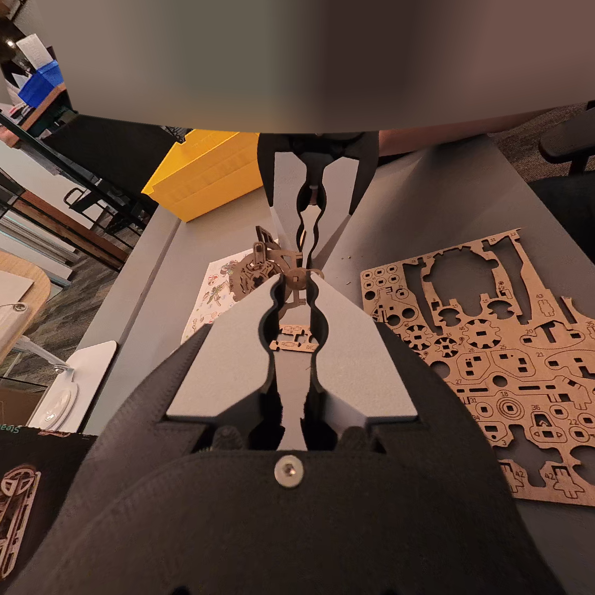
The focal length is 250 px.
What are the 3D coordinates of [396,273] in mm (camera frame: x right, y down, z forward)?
(96, -23, 242)

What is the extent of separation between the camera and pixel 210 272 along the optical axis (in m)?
0.417

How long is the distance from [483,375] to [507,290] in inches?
2.72

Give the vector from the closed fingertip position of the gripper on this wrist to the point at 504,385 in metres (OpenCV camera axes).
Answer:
(0.138, 0.072, 0.013)

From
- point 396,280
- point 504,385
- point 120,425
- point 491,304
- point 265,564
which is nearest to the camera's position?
point 265,564

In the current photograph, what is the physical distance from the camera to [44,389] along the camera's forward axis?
81.71 inches

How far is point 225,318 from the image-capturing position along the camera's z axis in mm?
98

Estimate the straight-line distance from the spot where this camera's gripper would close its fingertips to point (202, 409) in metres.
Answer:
0.100

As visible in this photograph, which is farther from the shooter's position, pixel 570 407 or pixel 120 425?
pixel 570 407

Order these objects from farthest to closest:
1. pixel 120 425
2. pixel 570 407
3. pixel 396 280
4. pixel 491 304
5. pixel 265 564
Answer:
pixel 396 280
pixel 491 304
pixel 570 407
pixel 120 425
pixel 265 564

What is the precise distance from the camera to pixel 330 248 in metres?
0.193

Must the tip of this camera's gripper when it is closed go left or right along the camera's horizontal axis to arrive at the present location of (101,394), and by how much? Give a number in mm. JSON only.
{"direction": "left", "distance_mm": 299}

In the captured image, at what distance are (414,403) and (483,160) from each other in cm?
31.6

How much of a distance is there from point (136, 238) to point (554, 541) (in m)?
3.585

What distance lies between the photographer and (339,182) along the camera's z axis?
7.33 inches

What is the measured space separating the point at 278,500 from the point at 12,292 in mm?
478

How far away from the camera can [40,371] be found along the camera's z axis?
7.836 ft

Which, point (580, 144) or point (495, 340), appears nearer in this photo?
point (495, 340)

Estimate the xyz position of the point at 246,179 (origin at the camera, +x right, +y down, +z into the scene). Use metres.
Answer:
(-0.099, -0.228, 0.484)

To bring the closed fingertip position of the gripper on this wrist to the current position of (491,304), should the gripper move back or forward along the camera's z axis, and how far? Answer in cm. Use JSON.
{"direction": "forward", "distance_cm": 4.0}

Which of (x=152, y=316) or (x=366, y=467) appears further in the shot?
(x=152, y=316)

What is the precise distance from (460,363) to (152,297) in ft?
1.607

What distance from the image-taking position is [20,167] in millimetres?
3572

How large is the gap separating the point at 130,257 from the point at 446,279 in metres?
0.714

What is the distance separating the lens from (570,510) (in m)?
0.127

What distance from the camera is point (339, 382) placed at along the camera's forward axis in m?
0.072

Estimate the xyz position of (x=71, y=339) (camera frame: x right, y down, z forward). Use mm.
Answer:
(-2203, 412, 2429)
